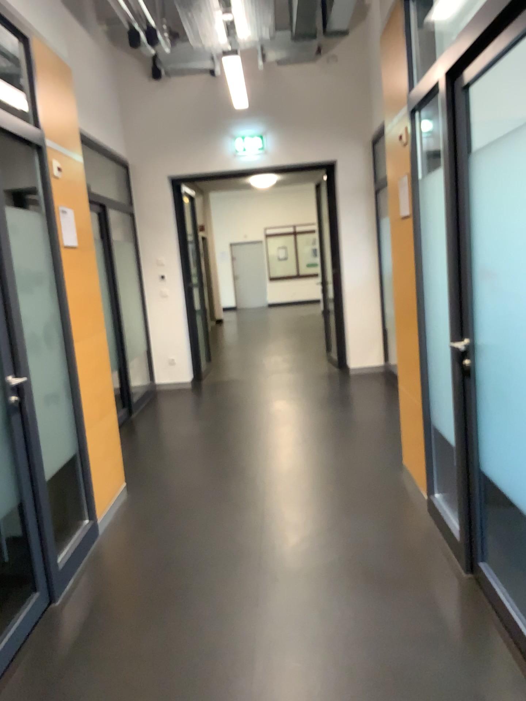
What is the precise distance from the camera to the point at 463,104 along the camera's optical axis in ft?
7.35

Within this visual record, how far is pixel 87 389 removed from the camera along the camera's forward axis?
131 inches

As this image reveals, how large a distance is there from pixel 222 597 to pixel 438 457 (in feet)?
4.18

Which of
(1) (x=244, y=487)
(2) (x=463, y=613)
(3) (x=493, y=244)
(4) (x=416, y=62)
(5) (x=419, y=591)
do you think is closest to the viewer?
(3) (x=493, y=244)

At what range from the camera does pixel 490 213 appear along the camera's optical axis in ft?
6.82

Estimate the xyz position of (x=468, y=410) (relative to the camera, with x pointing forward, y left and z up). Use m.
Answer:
(2.35, -0.81, -0.25)

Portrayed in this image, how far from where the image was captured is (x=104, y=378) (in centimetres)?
359

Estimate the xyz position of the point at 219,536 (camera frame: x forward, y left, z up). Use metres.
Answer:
(3.09, 0.24, -0.99)

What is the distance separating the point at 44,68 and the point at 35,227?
90 cm

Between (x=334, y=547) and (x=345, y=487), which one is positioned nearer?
(x=334, y=547)

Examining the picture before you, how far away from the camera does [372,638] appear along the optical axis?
218 cm

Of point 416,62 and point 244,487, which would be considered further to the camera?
point 244,487

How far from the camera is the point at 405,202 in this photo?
3.02 m

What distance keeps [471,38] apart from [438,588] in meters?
2.09

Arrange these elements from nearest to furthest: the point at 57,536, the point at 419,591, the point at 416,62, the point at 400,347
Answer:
the point at 419,591
the point at 416,62
the point at 57,536
the point at 400,347

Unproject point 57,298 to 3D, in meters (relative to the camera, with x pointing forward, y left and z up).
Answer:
(3.03, 1.06, 0.26)

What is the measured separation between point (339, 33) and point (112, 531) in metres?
3.84

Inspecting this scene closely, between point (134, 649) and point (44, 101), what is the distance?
2615 mm

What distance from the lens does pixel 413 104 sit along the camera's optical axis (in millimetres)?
2711

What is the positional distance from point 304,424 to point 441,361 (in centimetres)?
239

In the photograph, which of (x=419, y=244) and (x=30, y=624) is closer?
(x=30, y=624)

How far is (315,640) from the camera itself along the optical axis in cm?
219

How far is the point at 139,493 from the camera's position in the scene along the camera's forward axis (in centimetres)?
383
